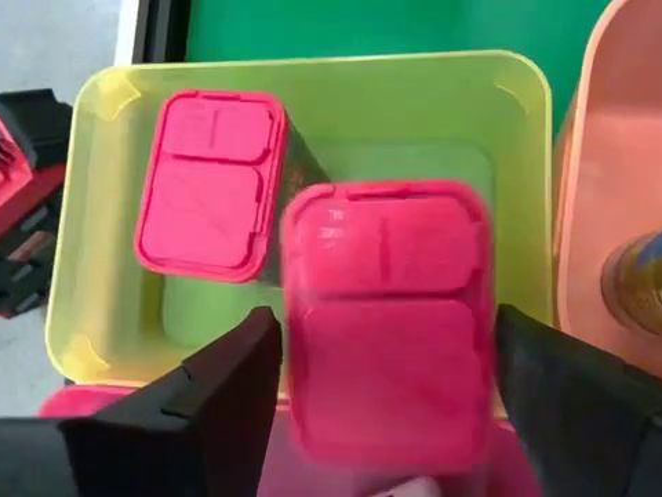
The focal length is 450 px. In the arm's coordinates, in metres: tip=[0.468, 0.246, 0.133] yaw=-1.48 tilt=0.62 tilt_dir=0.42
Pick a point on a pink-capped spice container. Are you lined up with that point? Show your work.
Pink-capped spice container: at (389, 318)
Spot straight below the gripper: (384, 330)
Error right in the image: about 0.003 m
Error up in the image: about 0.002 m
Image right, in the arm's axes = (cos(yaw), sin(yaw)) = (cos(-1.48), sin(-1.48)) = (0.091, -0.996)
Image up, in the arm's axes = (-sin(yaw), cos(yaw)) = (0.996, 0.091)
Move = error right * image right + error up * image up = 0.003 * (0.091, -0.996) + 0.002 * (0.996, 0.091) = (0.002, -0.003) m
Goal = tip + move = (0.468, 0.246) + (0.002, -0.003) = (0.470, 0.243) m
Distance to move = sqrt(0.002^2 + (-0.003)^2) = 0.004 m
Lined up (within 0.02 m)? 0.004 < 0.02, so yes
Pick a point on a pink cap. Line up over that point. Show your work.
Pink cap: at (311, 332)
Spot straight below the gripper: (384, 330)
Error right in the image: about -0.014 m
Error up in the image: about -0.001 m
Image right, in the arm's axes = (cos(yaw), sin(yaw)) = (cos(-1.48), sin(-1.48)) = (0.091, -0.996)
Image up, in the arm's axes = (-sin(yaw), cos(yaw)) = (0.996, 0.091)
Move = error right * image right + error up * image up = -0.014 * (0.091, -0.996) + (-0.001) * (0.996, 0.091) = (-0.002, 0.014) m
Goal = tip + move = (0.468, 0.246) + (-0.002, 0.014) = (0.466, 0.260) m
Distance to move = sqrt((-0.002)^2 + 0.014^2) = 0.014 m
Lined up before the move (within 0.02 m)? 0.014 < 0.02, so yes
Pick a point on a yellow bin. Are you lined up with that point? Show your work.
Yellow bin: at (105, 236)
Spot straight below the gripper: (384, 330)
Error right in the image: about -0.128 m
Error up in the image: about 0.046 m
Image right, in the arm's axes = (cos(yaw), sin(yaw)) = (cos(-1.48), sin(-1.48)) = (0.091, -0.996)
Image up, in the arm's axes = (-sin(yaw), cos(yaw)) = (0.996, 0.091)
Move = error right * image right + error up * image up = -0.128 * (0.091, -0.996) + 0.046 * (0.996, 0.091) = (0.034, 0.132) m
Goal = tip + move = (0.468, 0.246) + (0.034, 0.132) = (0.502, 0.378) m
Distance to move = sqrt(0.034^2 + 0.132^2) = 0.136 m
Lined up (within 0.02 m)? 0.136 >= 0.02, so no
